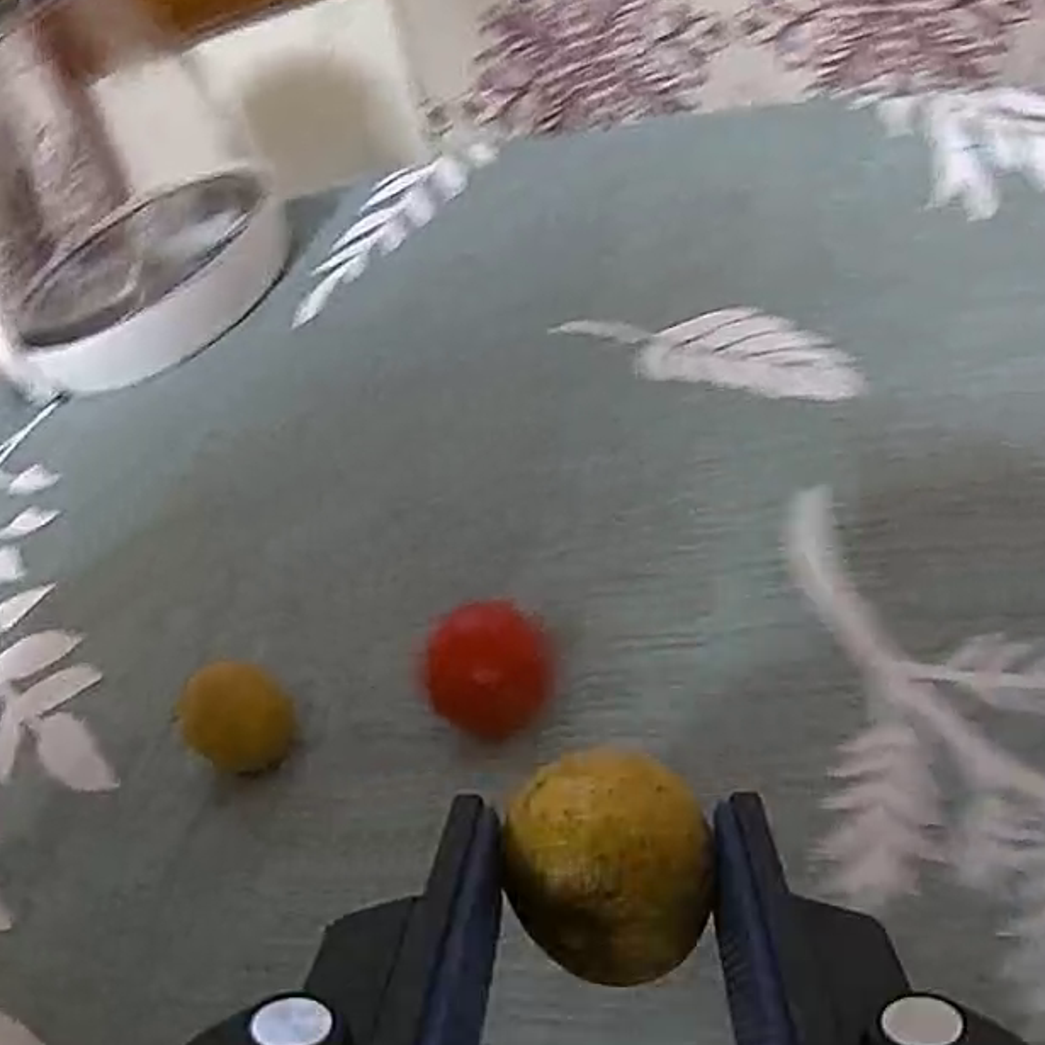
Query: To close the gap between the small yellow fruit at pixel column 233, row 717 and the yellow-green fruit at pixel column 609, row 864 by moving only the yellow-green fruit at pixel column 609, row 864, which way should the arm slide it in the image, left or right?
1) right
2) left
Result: 2)
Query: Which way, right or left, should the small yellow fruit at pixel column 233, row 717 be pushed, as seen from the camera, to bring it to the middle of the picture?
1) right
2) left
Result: 1)
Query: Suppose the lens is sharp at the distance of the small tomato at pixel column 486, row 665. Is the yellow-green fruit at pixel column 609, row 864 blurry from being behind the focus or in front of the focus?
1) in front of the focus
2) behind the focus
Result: 1)
